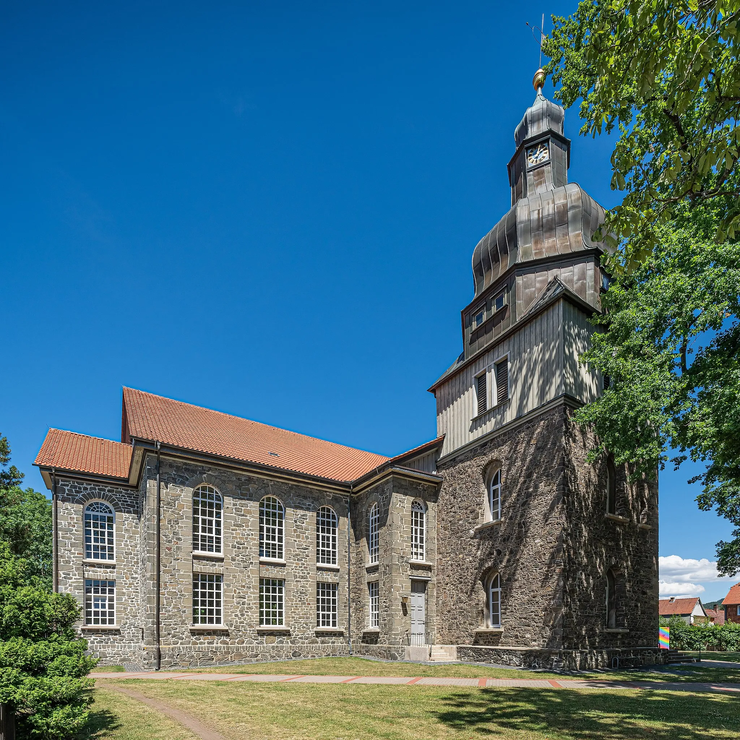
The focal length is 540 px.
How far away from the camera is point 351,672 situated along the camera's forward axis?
1491 centimetres

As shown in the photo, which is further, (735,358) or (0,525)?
(0,525)

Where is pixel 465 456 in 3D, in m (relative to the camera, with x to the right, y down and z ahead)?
(3.70, 3.34, 20.94)

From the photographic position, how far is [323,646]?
21125 mm

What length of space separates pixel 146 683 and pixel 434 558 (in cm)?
1146

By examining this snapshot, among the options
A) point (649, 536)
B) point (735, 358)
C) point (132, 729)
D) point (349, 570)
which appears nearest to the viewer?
point (132, 729)

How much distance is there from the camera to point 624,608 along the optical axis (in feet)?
56.3

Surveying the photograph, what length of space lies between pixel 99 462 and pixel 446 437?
13.9m

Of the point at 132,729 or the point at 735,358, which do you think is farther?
the point at 735,358

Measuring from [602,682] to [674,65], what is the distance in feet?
42.5

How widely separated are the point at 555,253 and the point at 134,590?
65.4 ft

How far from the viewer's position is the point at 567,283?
63.7ft

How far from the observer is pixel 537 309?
710 inches

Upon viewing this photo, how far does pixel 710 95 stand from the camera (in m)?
4.83

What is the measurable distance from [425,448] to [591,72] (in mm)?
15394

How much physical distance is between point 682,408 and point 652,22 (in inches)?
401

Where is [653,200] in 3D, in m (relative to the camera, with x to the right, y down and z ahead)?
(2.92, -1.74, 5.57)

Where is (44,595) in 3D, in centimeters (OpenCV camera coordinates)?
(-427, 296, 712)

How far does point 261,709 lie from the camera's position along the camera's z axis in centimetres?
916

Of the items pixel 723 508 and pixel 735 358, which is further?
pixel 723 508

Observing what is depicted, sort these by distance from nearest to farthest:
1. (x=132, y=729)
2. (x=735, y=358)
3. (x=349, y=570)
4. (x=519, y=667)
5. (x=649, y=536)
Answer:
(x=132, y=729)
(x=735, y=358)
(x=519, y=667)
(x=649, y=536)
(x=349, y=570)

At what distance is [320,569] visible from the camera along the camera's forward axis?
22.0 metres

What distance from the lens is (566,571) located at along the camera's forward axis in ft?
51.0
